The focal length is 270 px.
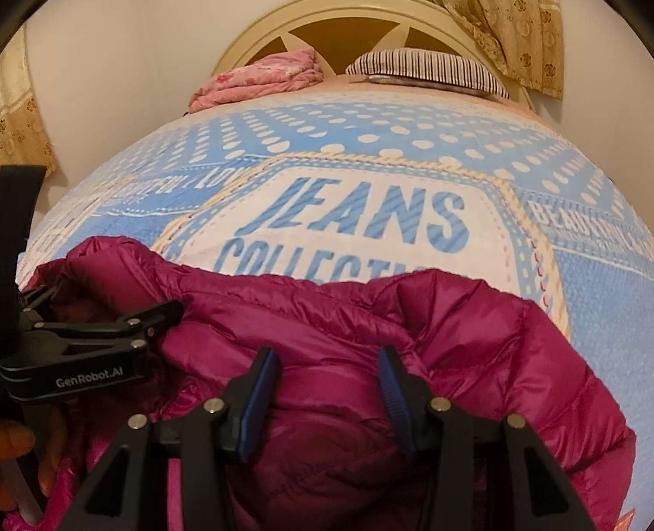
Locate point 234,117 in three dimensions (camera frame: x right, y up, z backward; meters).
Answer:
(-0.246, 0.404, -0.610)

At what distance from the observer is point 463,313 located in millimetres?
112

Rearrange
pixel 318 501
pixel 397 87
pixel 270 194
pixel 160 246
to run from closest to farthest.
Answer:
pixel 318 501, pixel 160 246, pixel 270 194, pixel 397 87

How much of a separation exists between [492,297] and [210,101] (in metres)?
1.236

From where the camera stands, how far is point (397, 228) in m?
0.194

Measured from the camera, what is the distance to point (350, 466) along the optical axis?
71 millimetres

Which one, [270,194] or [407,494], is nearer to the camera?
[407,494]

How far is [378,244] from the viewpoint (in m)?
0.183

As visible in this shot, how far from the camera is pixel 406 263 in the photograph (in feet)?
0.550

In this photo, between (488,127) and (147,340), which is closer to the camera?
(147,340)

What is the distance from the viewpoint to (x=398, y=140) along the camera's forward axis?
33.4cm

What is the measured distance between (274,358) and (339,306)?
0.039 m

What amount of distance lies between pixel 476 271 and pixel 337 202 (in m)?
0.126

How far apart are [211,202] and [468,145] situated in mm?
352

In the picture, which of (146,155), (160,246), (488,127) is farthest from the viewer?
(146,155)

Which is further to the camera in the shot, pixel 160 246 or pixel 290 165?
pixel 290 165

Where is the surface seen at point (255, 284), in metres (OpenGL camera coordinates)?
(-0.039, -0.010, -0.142)

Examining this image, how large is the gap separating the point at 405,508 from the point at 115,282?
19.8 cm

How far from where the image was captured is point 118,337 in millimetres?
95

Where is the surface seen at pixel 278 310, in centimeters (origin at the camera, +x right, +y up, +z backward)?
(-2.4, -2.2, -13.0)

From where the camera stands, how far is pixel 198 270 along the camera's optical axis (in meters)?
0.160

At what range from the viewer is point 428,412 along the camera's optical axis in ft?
0.221

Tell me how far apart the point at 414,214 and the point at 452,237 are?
0.126 ft
